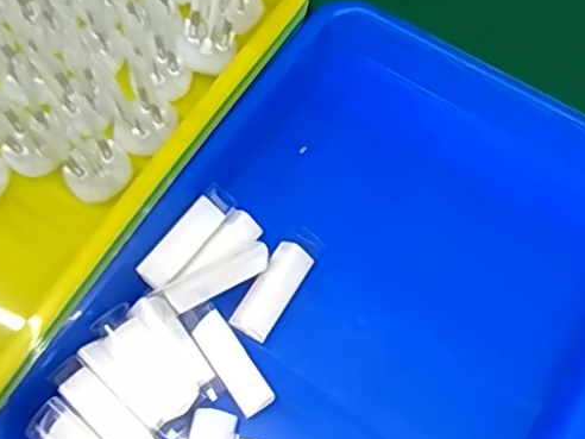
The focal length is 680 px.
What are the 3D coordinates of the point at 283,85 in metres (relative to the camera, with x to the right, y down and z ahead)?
(-0.005, -0.078, 0.415)

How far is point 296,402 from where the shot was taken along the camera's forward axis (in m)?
0.348

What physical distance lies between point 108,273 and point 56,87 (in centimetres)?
10.9

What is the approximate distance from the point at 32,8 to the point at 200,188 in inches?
6.35

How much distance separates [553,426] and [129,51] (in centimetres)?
31.8

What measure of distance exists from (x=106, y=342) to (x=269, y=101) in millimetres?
167

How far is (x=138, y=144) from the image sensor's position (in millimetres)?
396

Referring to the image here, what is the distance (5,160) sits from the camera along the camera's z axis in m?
0.394

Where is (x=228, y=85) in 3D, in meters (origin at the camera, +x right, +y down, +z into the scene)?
(-0.035, -0.073, 0.390)

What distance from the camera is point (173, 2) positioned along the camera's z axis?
16.88 inches

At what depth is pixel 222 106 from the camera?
388 mm

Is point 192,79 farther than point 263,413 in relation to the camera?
Yes

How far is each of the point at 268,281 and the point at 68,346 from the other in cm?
10.8

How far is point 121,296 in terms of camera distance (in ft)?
1.180

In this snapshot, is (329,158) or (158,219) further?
(329,158)

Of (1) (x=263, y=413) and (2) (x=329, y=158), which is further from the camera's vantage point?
(2) (x=329, y=158)

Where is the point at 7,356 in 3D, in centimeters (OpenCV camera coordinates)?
(-13.5, 6.6, 32.4)

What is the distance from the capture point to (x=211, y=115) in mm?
385

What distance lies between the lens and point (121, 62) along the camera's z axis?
421 mm

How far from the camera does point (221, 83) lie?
0.388 m

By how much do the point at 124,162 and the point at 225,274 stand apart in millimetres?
92
